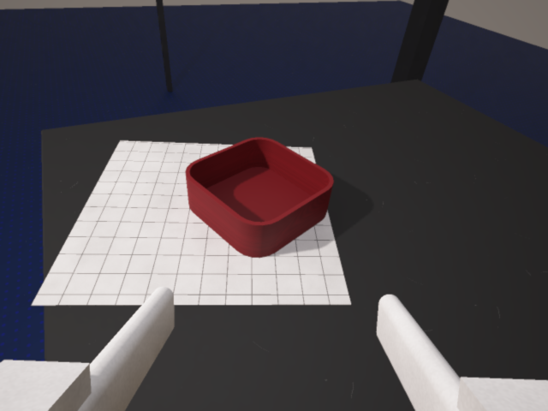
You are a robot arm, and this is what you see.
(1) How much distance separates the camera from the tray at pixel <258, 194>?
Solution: Looking through the camera, the tray at pixel <258, 194> is about 422 millimetres away.
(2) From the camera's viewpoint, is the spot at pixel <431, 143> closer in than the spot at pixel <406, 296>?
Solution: no
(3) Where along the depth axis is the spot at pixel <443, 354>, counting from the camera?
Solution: The distance from the camera to the spot at pixel <443, 354> is 288 millimetres.
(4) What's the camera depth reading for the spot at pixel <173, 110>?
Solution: The spot at pixel <173, 110> sits 2183 millimetres from the camera.
